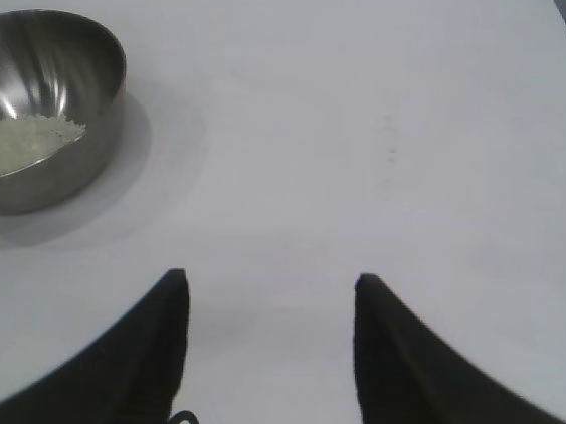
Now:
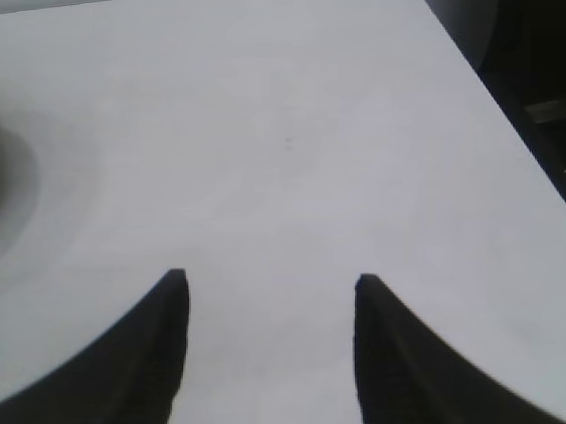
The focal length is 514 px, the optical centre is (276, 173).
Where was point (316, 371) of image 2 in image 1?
hidden
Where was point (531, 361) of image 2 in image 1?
out of view
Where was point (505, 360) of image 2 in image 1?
out of view
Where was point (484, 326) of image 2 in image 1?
out of view
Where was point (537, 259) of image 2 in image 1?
out of view
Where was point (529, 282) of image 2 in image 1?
out of view
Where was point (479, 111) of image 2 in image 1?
out of view
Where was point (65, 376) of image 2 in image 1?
on the gripper
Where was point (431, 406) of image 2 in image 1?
on the gripper
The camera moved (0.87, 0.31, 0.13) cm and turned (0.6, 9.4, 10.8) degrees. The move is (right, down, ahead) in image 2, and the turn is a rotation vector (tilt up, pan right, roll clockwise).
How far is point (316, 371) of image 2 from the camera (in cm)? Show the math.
Same point in image 1: hidden, so can't triangulate
Depth ≈ 27.4 cm
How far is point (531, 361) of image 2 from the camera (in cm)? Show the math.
Same point in image 1: out of view, so can't triangulate
Depth ≈ 27.3 cm
